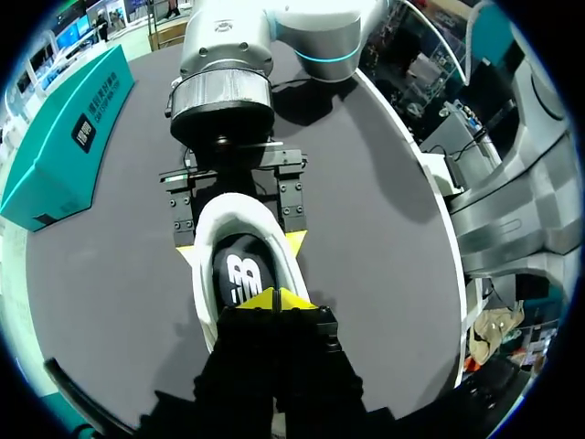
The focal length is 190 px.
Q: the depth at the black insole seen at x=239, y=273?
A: 16.7 cm
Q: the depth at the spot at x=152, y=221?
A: 20.7 cm
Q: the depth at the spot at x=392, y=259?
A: 24.1 cm
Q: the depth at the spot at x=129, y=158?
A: 22.8 cm
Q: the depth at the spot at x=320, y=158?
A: 27.4 cm
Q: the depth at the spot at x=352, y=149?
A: 29.2 cm
